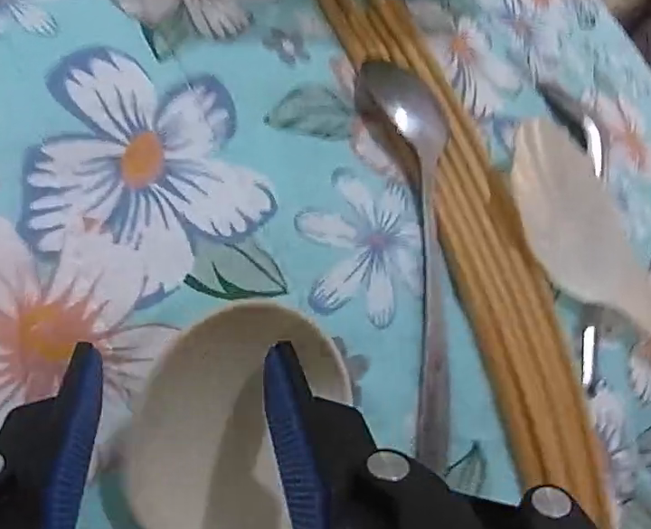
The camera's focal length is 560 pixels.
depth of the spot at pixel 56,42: 14.0 centimeters
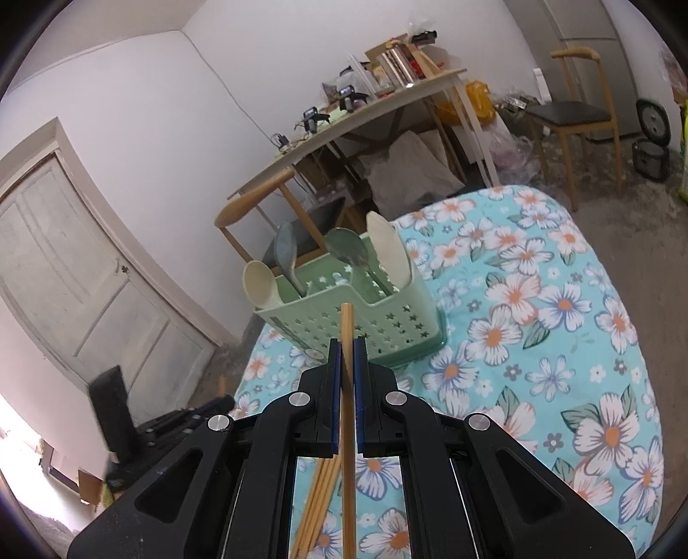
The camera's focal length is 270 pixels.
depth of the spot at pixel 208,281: 150.2 centimeters
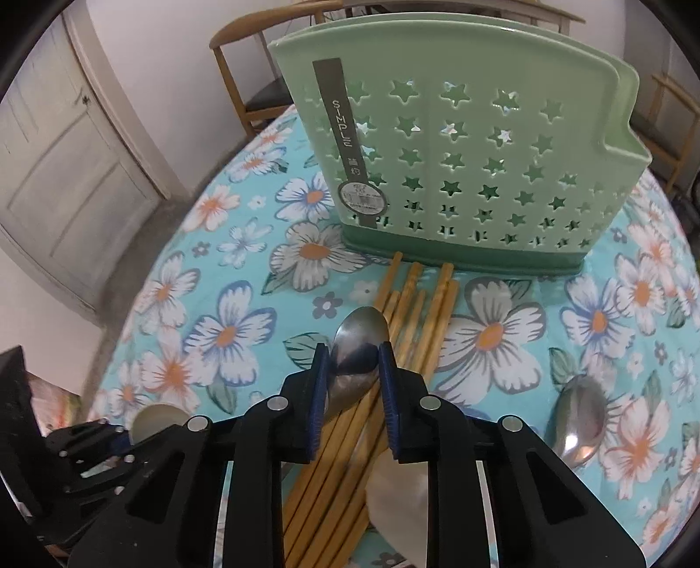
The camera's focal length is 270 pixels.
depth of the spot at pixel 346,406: 12.3 centimeters
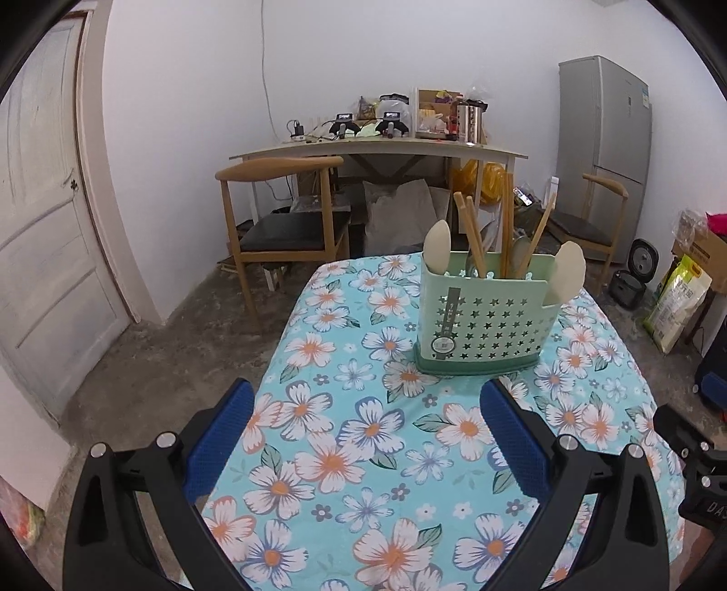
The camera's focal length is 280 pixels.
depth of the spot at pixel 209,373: 95.8 centimeters
